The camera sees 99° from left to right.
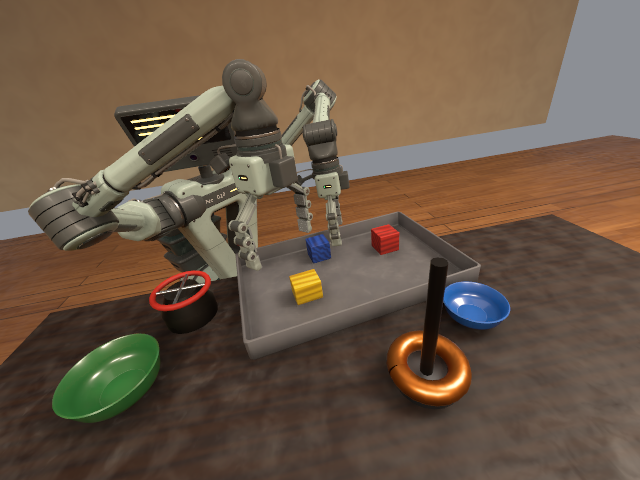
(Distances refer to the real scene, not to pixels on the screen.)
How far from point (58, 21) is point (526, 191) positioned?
571.3 centimetres

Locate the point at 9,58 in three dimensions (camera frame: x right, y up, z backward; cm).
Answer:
(-390.0, 228.0, -345.1)

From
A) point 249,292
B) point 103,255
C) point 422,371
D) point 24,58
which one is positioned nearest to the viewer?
point 422,371

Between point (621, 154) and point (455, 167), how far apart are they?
6.044ft

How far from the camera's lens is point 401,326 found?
52.5 cm

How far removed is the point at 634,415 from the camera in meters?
0.357

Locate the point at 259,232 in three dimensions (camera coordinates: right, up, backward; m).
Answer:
(-0.575, 0.071, -2.609)

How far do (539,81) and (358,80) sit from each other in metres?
3.221

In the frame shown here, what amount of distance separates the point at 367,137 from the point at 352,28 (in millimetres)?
1518

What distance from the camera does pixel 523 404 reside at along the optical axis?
0.384 meters

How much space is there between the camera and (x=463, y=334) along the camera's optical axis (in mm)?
493

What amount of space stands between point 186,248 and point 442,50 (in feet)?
16.218

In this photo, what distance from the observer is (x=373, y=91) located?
4346 millimetres

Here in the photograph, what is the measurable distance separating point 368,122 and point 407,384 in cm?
474.5

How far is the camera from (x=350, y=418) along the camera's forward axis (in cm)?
39.5

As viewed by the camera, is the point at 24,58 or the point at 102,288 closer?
the point at 102,288

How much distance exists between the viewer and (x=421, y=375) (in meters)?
0.423

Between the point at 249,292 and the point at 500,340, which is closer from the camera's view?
the point at 500,340

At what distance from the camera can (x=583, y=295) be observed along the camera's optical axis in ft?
1.764

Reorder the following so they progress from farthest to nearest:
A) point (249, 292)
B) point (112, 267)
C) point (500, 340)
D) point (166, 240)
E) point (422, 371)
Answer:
point (112, 267)
point (166, 240)
point (249, 292)
point (500, 340)
point (422, 371)

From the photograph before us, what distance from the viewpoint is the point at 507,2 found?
4.077 m

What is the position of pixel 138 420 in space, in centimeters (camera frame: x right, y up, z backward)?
(-28.3, -28.2, -42.9)
